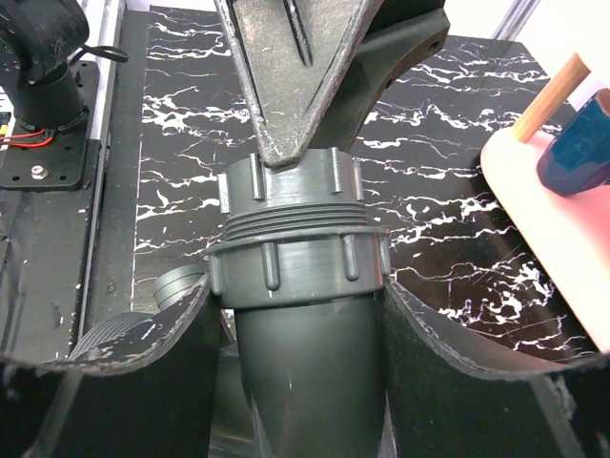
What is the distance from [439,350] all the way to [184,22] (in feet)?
2.070

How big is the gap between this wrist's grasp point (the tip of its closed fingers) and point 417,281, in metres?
0.274

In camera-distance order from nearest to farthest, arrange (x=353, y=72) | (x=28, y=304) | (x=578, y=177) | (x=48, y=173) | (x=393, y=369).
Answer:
(x=393, y=369)
(x=353, y=72)
(x=28, y=304)
(x=48, y=173)
(x=578, y=177)

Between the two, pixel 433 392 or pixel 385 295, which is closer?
pixel 433 392

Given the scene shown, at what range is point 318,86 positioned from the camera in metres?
0.123

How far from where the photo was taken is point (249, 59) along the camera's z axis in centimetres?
12.8

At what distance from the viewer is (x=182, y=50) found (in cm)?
52.4

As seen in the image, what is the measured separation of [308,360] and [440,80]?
0.615m

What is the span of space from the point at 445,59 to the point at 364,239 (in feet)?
2.140

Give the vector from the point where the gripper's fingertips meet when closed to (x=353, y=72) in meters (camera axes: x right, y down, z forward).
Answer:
(0.024, -0.099, 0.037)

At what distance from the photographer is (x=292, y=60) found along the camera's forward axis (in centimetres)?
12.5

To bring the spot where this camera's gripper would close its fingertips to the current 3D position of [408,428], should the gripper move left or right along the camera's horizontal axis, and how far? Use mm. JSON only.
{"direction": "right", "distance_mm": 27}

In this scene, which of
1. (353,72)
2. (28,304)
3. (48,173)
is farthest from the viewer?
(48,173)

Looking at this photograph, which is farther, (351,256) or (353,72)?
(353,72)

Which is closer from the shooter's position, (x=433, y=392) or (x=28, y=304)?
(x=433, y=392)

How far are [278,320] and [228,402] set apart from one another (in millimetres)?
40

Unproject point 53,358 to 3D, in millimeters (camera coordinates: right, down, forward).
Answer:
(-200, 98, 290)

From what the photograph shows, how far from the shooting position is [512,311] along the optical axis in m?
0.398

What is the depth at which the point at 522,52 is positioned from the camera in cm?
72.6

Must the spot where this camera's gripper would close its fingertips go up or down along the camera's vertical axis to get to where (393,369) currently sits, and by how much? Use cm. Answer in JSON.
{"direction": "down", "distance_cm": 2.1}

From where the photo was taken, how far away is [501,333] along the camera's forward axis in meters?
0.381

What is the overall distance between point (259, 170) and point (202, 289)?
0.143 ft

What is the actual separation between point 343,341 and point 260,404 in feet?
0.117

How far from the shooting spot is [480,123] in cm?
56.9

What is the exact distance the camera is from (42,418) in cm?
4.4

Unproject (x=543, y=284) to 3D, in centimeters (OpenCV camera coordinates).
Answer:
(27.1, 6.0, 42.6)

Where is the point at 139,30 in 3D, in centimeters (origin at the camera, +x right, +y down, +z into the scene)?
(-24.5, -29.4, 53.6)
